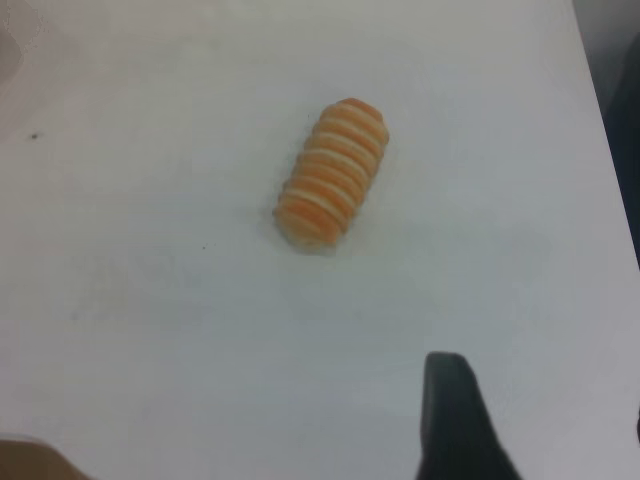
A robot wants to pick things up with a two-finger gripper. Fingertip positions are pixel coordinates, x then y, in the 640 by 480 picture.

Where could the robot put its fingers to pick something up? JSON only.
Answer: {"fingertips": [[284, 159], [379, 195]]}

